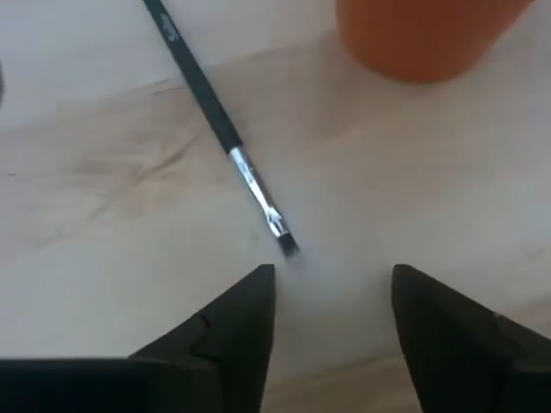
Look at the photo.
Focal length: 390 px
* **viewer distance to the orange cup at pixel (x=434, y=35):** 9.8 centimetres
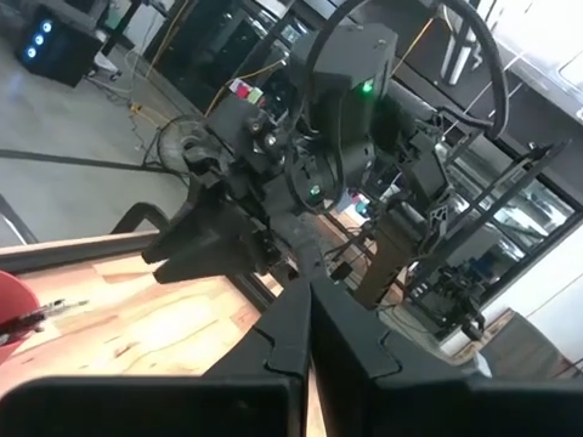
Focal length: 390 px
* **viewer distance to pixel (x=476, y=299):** 209.0 centimetres
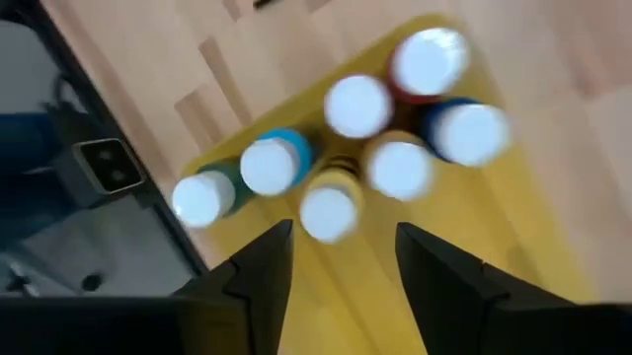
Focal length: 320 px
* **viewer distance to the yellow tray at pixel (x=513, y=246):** 24.4 centimetres
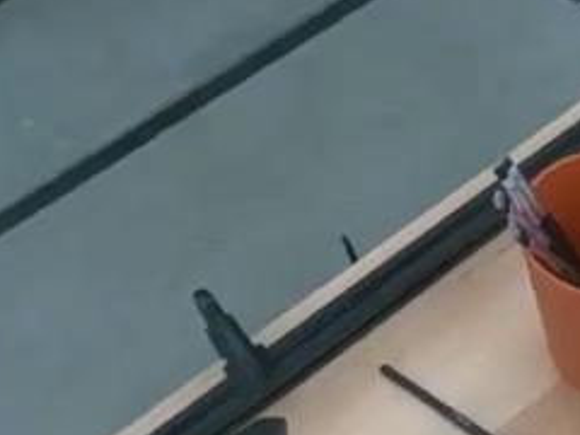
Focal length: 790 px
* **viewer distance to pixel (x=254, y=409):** 42.2 centimetres
